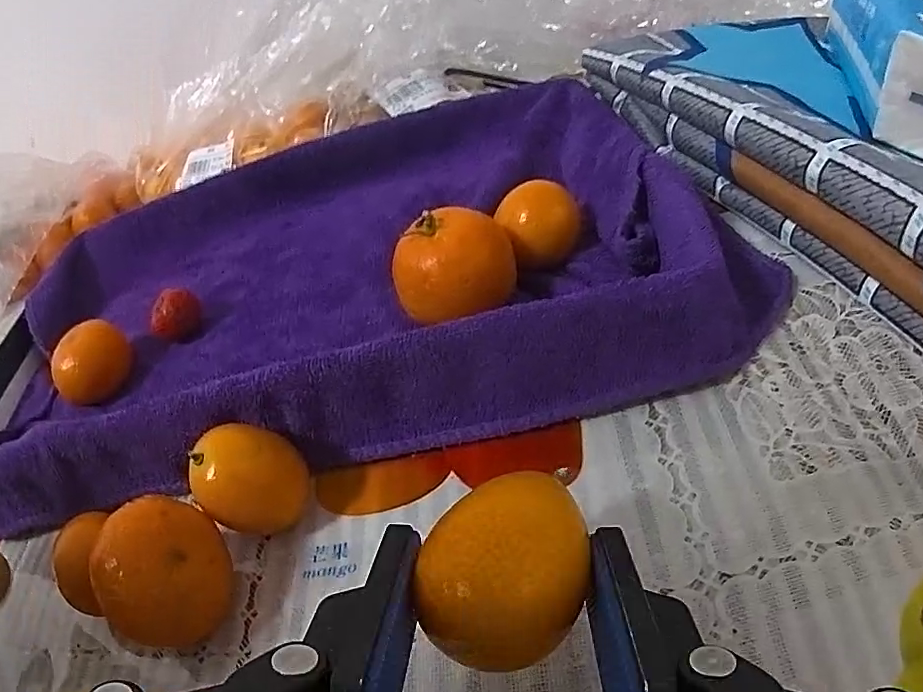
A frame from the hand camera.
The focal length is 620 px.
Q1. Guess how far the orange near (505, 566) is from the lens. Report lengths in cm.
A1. Roughly 10.0 centimetres from the viewpoint.

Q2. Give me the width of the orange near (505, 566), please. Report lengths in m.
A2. Around 0.031 metres across.

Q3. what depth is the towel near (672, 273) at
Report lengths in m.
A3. 0.162 metres or so.

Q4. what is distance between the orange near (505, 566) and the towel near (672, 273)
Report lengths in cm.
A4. Roughly 9.8 centimetres.

